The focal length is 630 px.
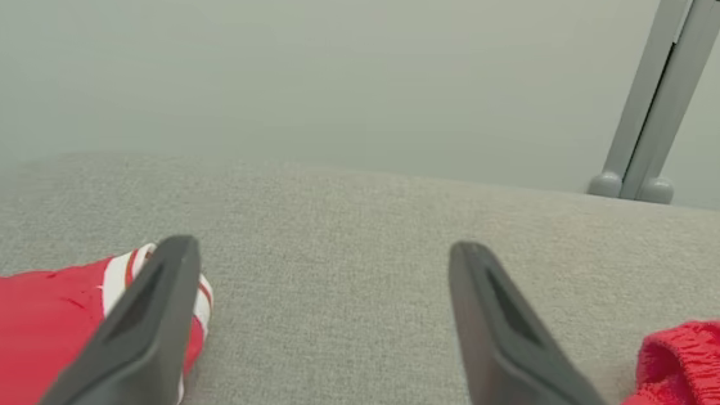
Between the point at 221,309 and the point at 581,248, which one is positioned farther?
the point at 581,248

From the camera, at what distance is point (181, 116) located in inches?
32.34

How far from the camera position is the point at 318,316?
0.315m

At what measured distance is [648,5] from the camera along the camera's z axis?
748 mm

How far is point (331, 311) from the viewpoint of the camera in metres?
0.319

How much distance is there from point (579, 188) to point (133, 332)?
83.9 centimetres

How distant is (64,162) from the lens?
460 millimetres

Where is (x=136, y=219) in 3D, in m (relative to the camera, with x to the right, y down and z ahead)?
(-0.140, 0.010, 0.385)

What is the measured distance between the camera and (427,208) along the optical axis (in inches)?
17.08

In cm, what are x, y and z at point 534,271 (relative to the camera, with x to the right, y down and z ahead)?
(10.1, 4.1, 37.3)

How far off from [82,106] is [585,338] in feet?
2.361

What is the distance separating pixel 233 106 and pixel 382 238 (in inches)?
19.02

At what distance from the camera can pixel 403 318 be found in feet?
1.057

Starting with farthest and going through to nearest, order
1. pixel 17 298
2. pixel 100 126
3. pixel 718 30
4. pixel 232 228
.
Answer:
pixel 100 126 > pixel 718 30 > pixel 232 228 > pixel 17 298

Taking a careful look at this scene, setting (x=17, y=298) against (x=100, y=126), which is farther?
(x=100, y=126)

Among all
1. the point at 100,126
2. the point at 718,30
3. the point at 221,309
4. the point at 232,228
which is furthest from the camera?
the point at 100,126

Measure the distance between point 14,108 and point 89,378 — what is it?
2.887ft

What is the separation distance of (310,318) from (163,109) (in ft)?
1.921

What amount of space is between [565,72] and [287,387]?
2.070 feet

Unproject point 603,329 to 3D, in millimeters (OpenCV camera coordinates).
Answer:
(125, 66, 332)

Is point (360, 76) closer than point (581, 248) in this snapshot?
No

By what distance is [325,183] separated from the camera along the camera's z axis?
1.489 ft

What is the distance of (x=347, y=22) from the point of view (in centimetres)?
76.2
